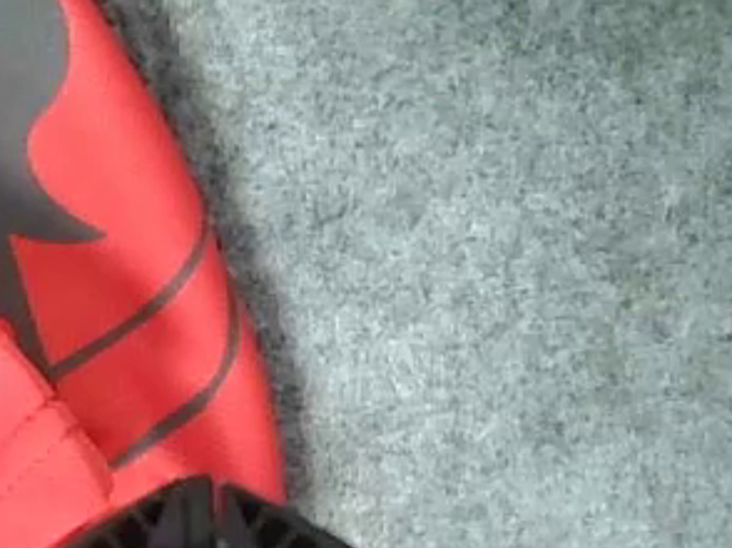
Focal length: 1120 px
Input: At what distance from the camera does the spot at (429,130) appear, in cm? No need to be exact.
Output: About 22 centimeters.
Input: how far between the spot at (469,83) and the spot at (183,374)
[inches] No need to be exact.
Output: About 3 inches.
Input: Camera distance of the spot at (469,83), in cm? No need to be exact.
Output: About 22 centimeters.
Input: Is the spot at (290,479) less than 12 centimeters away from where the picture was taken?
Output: No.
